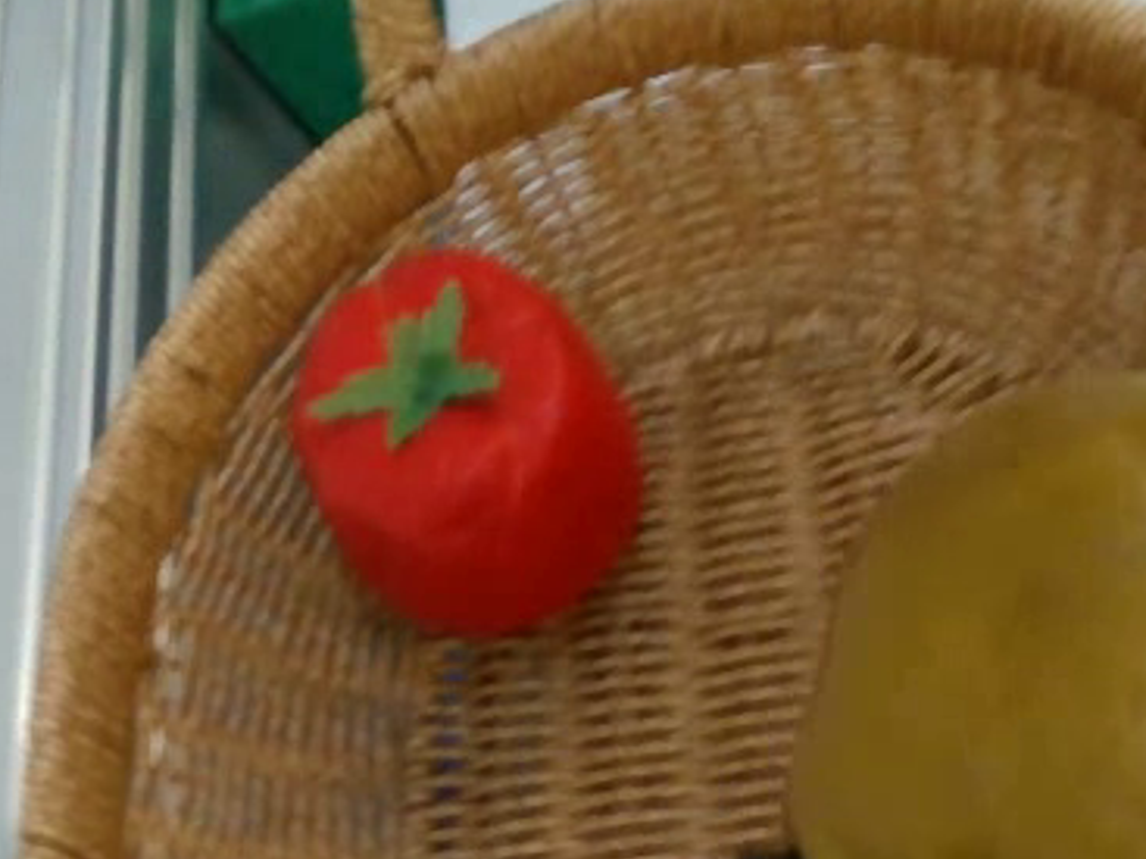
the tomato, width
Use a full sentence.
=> A grasp on the tomato requires a jaw opening of about 2.5 inches.
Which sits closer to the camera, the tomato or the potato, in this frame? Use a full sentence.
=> Between the tomato and the potato, the one closer to the camera is the potato.
